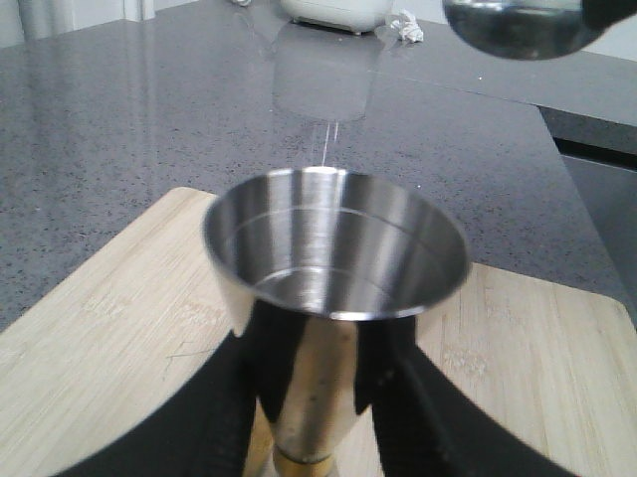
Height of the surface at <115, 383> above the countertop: 1.8 cm
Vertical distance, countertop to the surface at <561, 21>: 16.4 cm
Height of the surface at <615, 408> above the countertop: 1.7 cm
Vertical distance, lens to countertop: 17.5 cm
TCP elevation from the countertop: 8.7 cm
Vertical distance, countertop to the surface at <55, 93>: 0.0 cm
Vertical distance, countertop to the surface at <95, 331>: 1.8 cm
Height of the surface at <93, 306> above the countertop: 1.8 cm
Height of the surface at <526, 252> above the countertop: 0.0 cm
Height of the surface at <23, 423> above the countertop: 1.8 cm
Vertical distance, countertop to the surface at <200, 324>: 1.8 cm
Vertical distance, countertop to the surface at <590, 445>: 1.7 cm
